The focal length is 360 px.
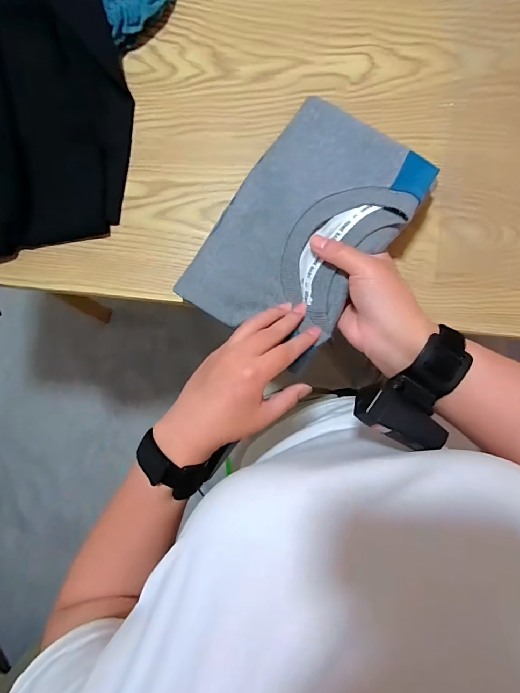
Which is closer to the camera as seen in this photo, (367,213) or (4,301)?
(367,213)

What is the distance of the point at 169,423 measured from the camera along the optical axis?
1.034 ft

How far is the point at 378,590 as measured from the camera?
0.585 feet

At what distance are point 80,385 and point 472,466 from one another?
118.3 cm

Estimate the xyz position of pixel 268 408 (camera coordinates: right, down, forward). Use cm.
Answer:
(0.7, 5.4, 31.3)

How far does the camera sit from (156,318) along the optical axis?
3.739 ft

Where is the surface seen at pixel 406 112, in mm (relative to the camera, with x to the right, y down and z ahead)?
(152, -242, 373)

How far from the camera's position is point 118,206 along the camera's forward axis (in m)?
0.402

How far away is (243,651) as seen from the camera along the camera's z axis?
6.71 inches

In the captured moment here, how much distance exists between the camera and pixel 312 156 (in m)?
0.326

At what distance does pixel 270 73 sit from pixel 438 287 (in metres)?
0.291

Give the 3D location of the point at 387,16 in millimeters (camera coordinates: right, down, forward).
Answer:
(135, -350, 383)

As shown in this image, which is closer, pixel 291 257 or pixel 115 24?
pixel 291 257

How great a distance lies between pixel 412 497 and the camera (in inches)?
8.55

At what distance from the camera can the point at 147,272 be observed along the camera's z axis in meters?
0.393

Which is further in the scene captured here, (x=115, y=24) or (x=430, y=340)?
(x=115, y=24)

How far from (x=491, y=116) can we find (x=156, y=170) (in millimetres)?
350

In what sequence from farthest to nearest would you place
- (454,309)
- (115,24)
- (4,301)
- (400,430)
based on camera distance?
(4,301), (115,24), (454,309), (400,430)

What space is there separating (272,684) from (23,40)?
591 mm

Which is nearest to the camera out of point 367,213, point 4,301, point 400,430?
point 400,430

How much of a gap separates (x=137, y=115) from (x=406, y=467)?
0.446m

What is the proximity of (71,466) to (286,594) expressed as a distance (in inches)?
47.03

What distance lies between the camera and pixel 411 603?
0.559ft
